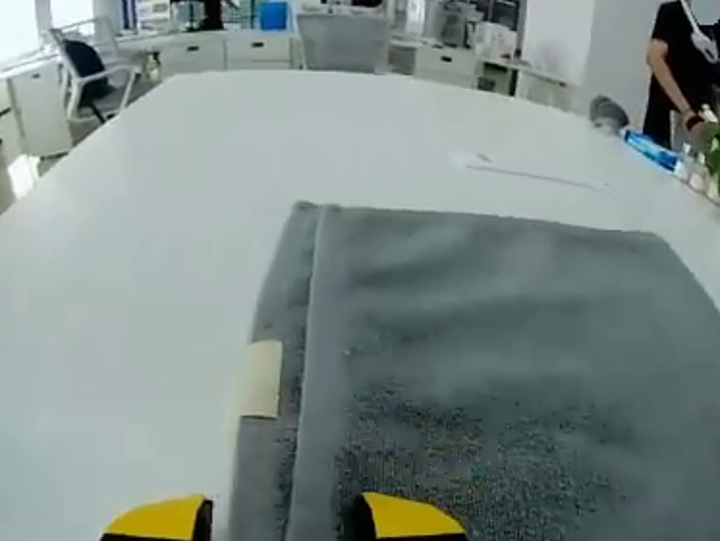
closer to camera: the white table near <82, 288> or the beige label near <259, 379>?
Answer:
The beige label is nearer.
Check: the paper strip near <526, 172> nearer than 90 cm to camera?
Answer:
yes
i need the depth for the grey towel near <526, 404>
[centimetres]
Answer:
Looks like 17.6 cm.
Tell me the distance from the viewpoint to the point at <284, 495>. [centimetres]
Answer:
12.9 cm from the camera.
